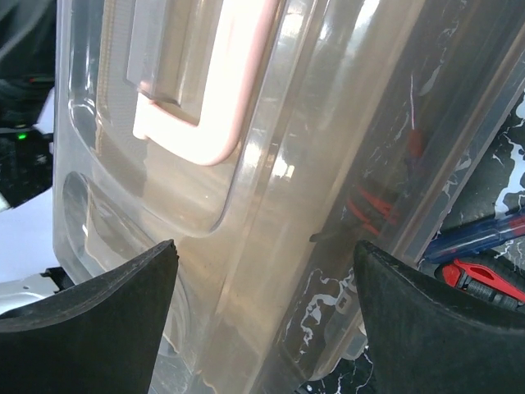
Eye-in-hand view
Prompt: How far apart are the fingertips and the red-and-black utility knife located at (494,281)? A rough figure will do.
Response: Approximately 21 cm

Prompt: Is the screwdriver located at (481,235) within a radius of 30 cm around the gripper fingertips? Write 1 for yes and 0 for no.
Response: 1

